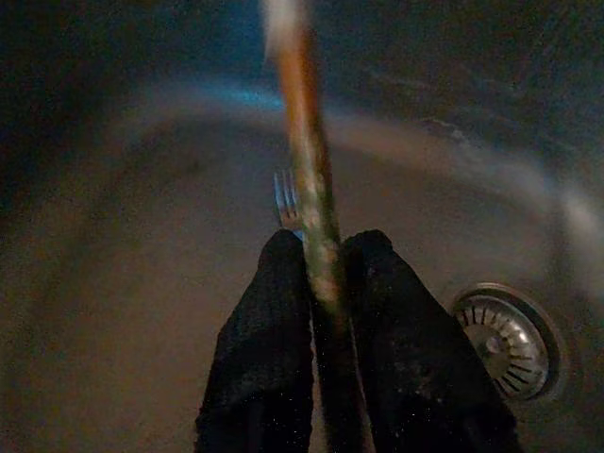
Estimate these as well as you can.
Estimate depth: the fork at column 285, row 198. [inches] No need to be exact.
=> ~11 inches
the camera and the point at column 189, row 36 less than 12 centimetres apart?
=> no
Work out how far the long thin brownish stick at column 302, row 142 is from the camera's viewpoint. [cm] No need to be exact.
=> ~8 centimetres
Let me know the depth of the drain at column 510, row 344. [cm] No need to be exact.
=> ~26 centimetres
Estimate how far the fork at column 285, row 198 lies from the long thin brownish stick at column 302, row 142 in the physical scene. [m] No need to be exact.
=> ~0.21 metres
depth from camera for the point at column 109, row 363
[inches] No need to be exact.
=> ~9 inches
